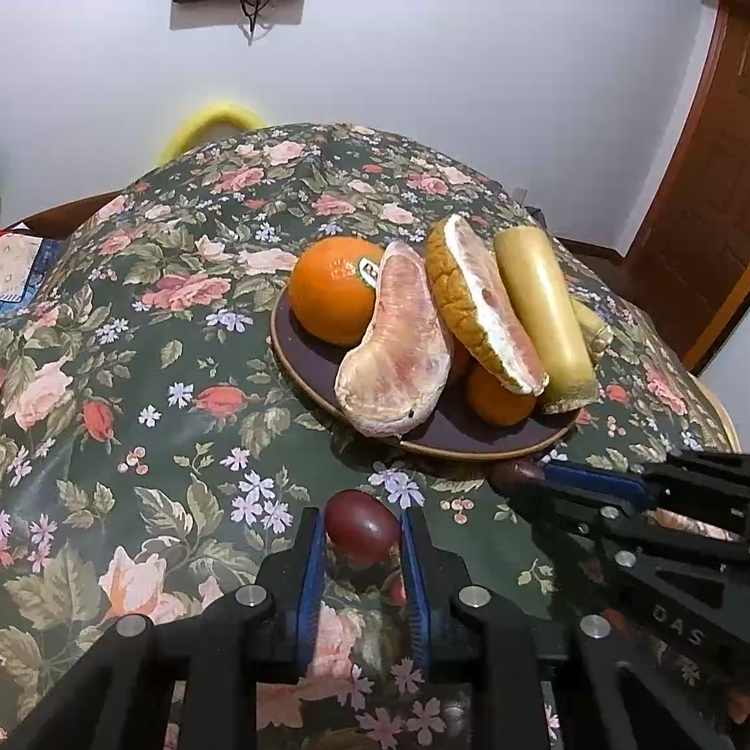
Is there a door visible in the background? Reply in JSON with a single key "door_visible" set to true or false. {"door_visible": true}
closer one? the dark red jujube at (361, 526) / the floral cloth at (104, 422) the dark red jujube
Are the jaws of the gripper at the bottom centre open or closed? Partly open, around a small item
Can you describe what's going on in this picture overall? A table with a dark green flowered covering stands in a room with pale walls and a brown door. On it is a dark plate holding an orange with a sticker, peeled and cut citrus pieces, and a long yellowish item. Black gripper jaws with blue pads reach in from below around a small dark red oval item, and another black gripper comes in from the right.
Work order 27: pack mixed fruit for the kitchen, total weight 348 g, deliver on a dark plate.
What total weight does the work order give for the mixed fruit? The work order gives a total weight of 348 g.
